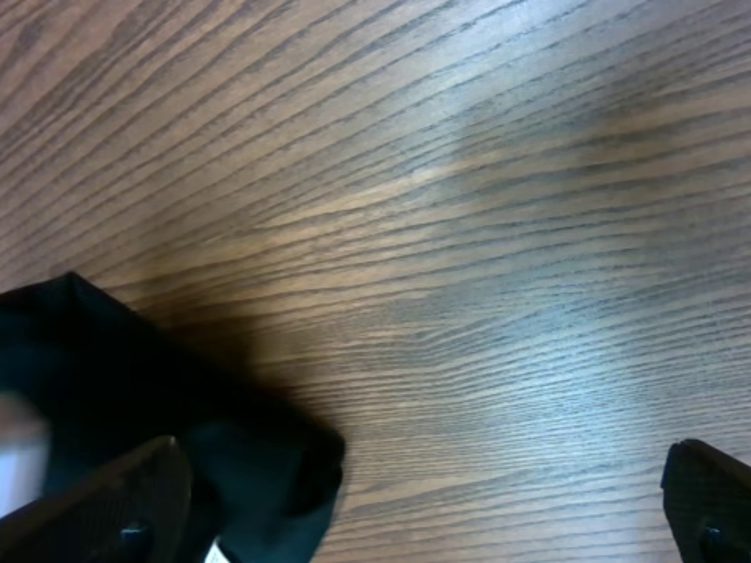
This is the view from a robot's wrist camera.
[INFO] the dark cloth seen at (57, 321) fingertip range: 9.9 inches
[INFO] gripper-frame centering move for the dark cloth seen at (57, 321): left 7.5 inches and down 2.2 inches
